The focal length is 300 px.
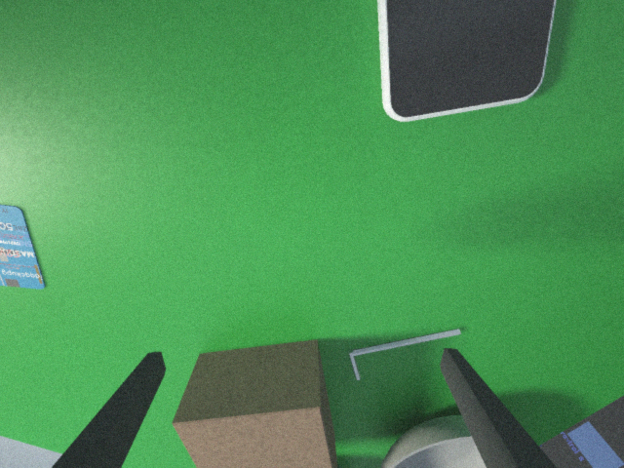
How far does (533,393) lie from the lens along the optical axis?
0.770 feet

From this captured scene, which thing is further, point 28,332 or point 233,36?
point 28,332

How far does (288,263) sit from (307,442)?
10.4 centimetres

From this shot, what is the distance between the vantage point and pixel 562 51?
13.3cm

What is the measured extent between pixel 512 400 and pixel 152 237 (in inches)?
11.41

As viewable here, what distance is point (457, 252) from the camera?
6.97 inches

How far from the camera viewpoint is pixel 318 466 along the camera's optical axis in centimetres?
18.5

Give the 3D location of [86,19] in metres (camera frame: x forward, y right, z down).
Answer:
(0.124, -0.094, -0.089)

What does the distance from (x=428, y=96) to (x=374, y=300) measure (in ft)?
0.39

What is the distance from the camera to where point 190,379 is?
0.620 feet

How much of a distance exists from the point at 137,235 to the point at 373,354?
0.562 ft

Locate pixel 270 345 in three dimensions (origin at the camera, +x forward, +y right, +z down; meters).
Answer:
(0.205, -0.028, 0.077)

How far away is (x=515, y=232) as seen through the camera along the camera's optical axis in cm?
17.2

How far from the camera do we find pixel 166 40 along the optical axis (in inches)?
5.04

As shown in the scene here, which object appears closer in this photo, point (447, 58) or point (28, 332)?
point (447, 58)

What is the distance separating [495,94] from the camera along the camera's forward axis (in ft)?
0.43

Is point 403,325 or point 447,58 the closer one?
point 447,58
